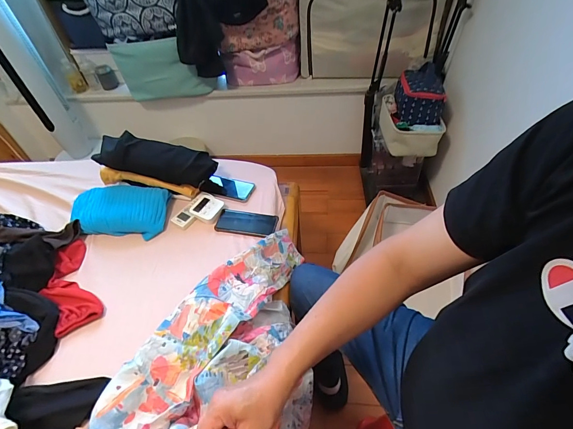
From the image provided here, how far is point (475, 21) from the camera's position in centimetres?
108.8

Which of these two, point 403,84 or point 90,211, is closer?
point 90,211

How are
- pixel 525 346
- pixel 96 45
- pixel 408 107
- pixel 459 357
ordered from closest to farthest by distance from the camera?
pixel 525 346, pixel 459 357, pixel 408 107, pixel 96 45

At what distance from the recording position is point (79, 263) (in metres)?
0.83

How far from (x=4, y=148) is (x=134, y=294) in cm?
151.9

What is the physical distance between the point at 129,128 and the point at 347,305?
1739mm

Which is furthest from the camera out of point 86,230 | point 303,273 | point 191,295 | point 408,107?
point 408,107

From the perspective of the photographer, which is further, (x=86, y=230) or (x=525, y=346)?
(x=86, y=230)

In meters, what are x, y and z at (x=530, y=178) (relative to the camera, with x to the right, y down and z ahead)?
(0.205, -0.030, 0.267)

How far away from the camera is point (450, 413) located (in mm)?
310

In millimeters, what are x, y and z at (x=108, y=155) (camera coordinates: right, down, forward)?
(-499, -166, 893)

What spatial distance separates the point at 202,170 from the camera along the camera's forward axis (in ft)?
3.08

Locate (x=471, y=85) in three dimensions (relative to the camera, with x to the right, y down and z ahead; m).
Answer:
(0.748, -0.524, 1.290)

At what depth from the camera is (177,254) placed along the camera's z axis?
825 mm

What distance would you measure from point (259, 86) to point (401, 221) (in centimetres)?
91.8

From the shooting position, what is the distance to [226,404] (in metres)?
0.39

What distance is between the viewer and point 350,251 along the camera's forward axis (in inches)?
50.83

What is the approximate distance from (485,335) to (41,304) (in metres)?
0.84

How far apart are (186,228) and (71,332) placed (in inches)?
13.30

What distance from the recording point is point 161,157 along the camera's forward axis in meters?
0.90

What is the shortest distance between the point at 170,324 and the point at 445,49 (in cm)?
128.7

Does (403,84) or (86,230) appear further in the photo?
(403,84)

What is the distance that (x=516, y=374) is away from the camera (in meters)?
0.26
